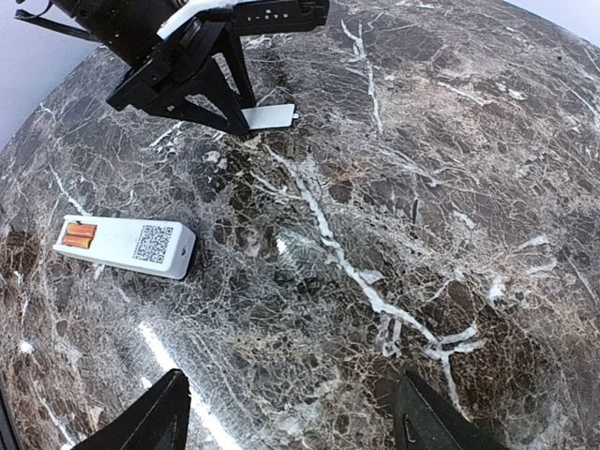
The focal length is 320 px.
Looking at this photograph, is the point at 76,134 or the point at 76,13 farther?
the point at 76,134

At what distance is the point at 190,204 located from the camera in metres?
0.235

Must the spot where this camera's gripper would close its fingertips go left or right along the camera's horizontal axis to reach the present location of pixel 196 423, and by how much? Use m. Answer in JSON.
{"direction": "left", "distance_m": 0.058}

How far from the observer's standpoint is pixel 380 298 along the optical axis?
172mm

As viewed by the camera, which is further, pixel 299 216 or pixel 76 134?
pixel 76 134

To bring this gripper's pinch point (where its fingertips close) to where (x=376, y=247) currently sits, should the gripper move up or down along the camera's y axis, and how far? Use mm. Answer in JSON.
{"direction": "up", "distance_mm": 39}

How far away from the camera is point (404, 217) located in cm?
18.7

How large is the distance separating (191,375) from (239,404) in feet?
0.120

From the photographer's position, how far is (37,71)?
1.444 feet

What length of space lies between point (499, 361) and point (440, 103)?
0.604ft

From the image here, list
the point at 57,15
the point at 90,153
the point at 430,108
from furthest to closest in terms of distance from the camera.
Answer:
the point at 57,15
the point at 90,153
the point at 430,108

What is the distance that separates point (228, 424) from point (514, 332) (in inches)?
6.72

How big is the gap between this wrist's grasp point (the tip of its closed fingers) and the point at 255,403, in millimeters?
88

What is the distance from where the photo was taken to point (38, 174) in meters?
0.339

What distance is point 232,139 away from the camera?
25.3 centimetres

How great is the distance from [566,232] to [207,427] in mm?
253

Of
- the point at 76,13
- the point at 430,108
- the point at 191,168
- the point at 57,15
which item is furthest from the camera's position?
the point at 57,15

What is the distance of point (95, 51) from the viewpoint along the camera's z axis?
0.480 meters

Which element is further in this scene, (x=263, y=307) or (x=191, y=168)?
(x=191, y=168)

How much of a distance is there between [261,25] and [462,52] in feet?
0.653

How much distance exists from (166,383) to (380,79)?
0.844 ft

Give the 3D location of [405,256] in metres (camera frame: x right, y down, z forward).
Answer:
(0.066, 0.018, 0.177)

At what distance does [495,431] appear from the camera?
12.2 centimetres

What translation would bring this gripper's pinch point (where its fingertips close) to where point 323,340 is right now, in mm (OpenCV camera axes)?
(18, 12, 76)

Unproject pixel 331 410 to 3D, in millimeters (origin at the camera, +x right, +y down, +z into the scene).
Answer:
(22, 99, 152)

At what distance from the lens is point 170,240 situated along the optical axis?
0.199m

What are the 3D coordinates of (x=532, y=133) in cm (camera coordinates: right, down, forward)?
(17.9, -6.8, 18.5)
